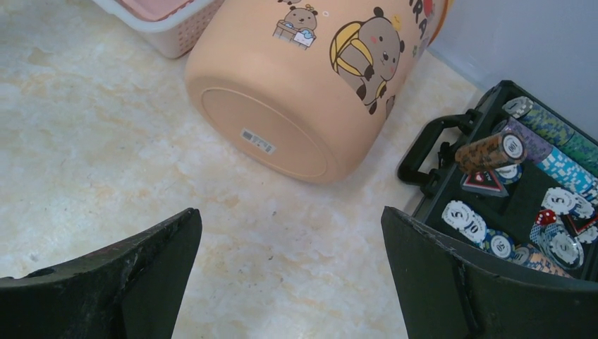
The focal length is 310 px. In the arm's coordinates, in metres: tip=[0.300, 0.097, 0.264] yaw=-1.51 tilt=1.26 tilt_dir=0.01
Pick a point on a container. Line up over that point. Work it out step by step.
Container: pixel (300, 67)
Where the gripper would land: (262, 264)
Gap right in the image: about 0.011 m
Gap up in the image: about 0.127 m
Image right, in the arm's axes = (cos(yaw), sin(yaw)) = (cos(-1.51), sin(-1.51)) = (0.061, -0.998)
Image up, in the arm's axes = (-sin(yaw), cos(yaw)) = (0.998, 0.061)
Move = gap right * image right + gap up * image up = 0.011 * (0.061, -0.998) + 0.127 * (0.998, 0.061) = (0.127, -0.003) m
New position = tip + move = (0.300, 0.097) + (0.127, -0.003) = (0.427, 0.094) m
Length of the move = sqrt(0.127^2 + (-0.003)^2) = 0.127 m
Lined up before the move (within 0.02 m)? 0.127 >= 0.02, so no
